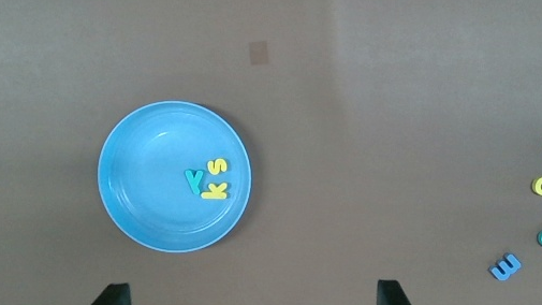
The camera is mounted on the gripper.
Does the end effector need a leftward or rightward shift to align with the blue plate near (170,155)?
left
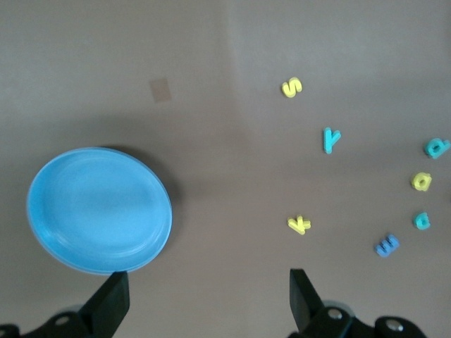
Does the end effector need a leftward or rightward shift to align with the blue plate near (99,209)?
left
